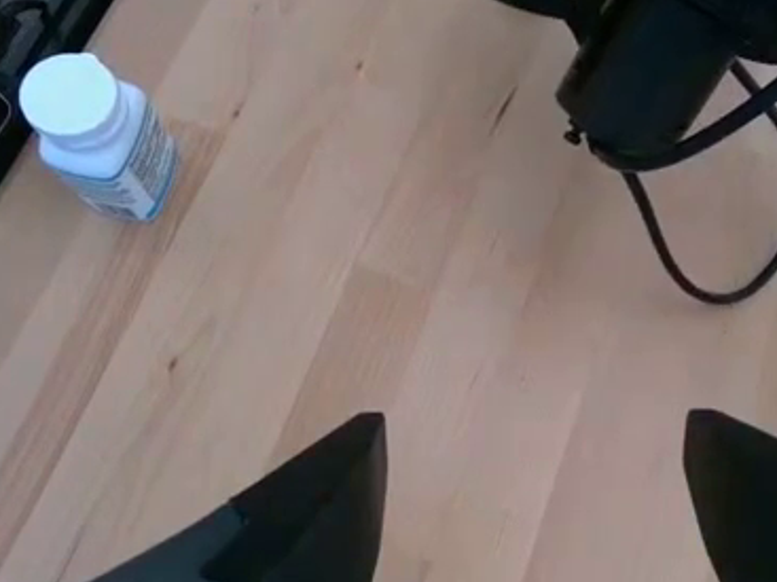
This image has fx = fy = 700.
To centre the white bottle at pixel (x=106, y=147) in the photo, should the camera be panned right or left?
left
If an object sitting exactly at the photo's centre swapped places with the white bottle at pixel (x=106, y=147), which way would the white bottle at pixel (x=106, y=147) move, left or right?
right
